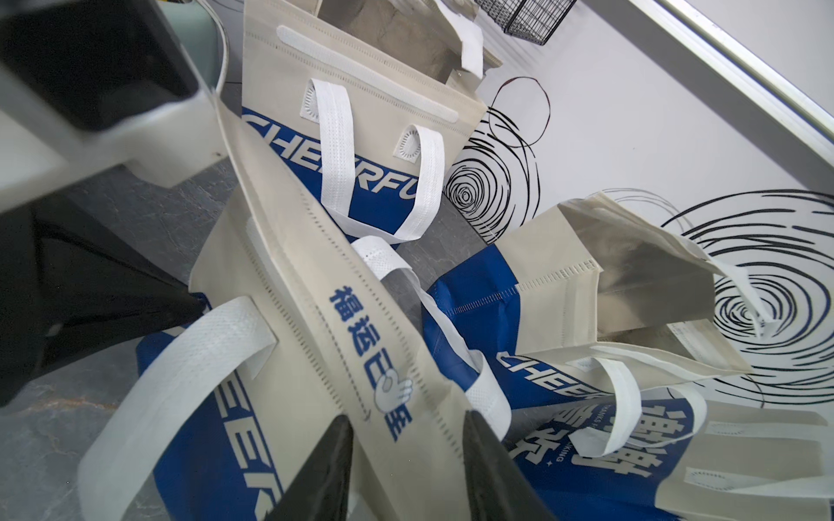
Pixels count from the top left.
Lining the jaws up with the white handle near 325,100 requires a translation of 6.2 centimetres to the left and 9.0 centimetres up.
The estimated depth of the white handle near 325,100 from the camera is 21.1 centimetres.
